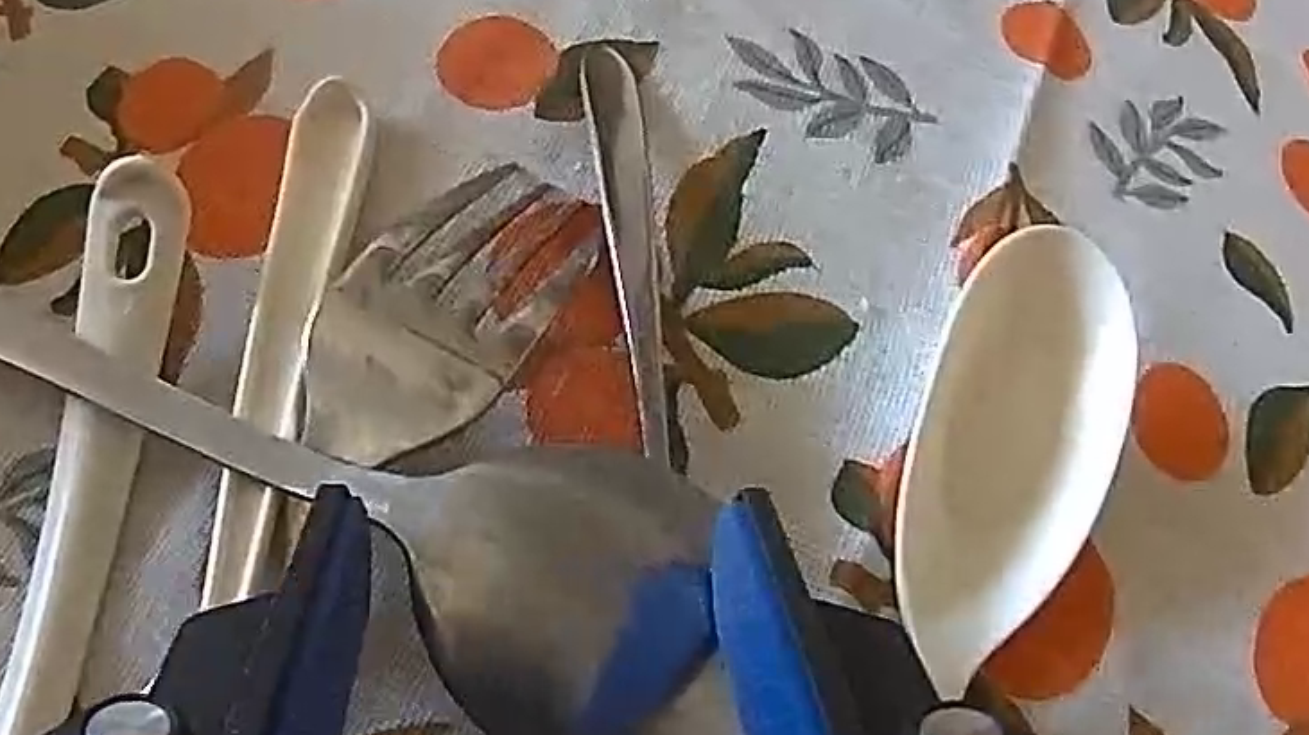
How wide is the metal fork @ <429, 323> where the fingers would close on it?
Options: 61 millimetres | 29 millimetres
29 millimetres
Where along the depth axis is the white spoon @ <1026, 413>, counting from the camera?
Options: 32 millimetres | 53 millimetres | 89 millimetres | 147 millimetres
147 millimetres
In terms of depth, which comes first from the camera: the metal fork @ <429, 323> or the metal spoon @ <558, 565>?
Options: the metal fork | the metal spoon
the metal spoon
